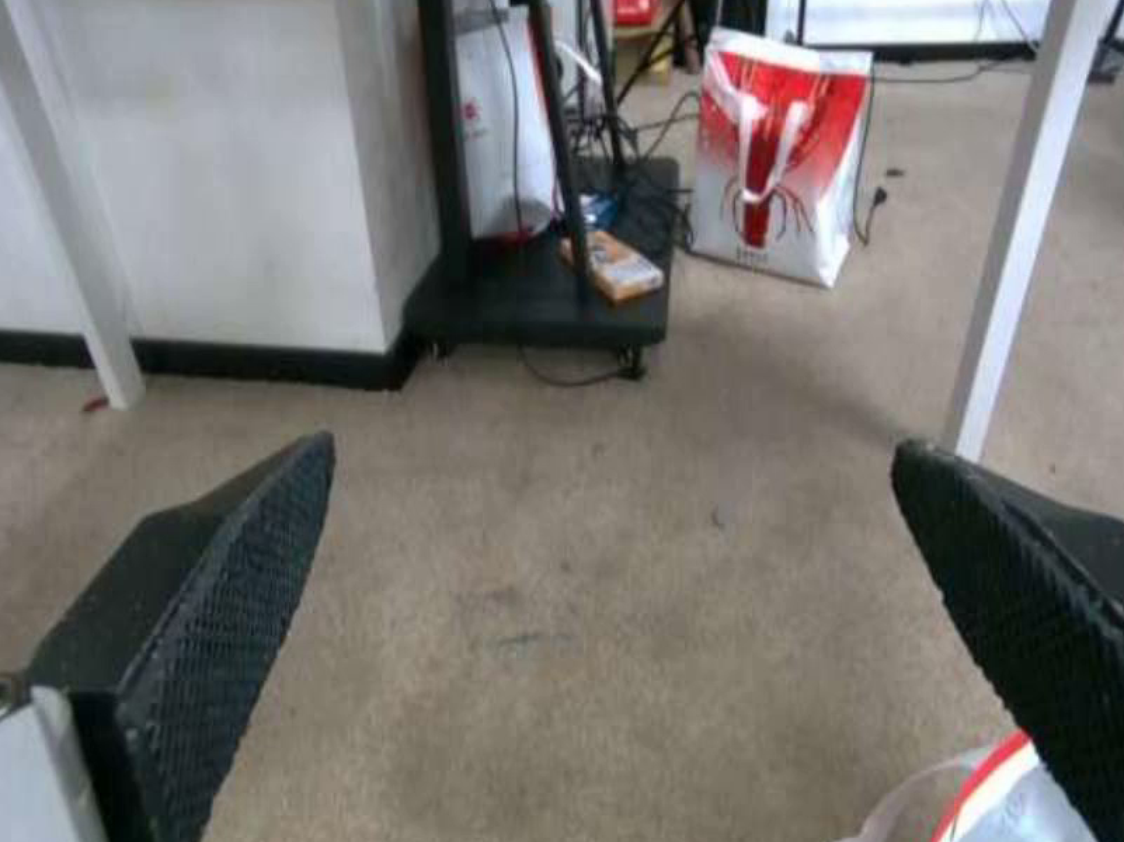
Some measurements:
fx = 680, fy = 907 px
### What would you say the width of the bag located at (782, 104) is? Measure in cm.
27.4

### Depth reading at the bag located at (782, 104)? Measure in cm.
114.3

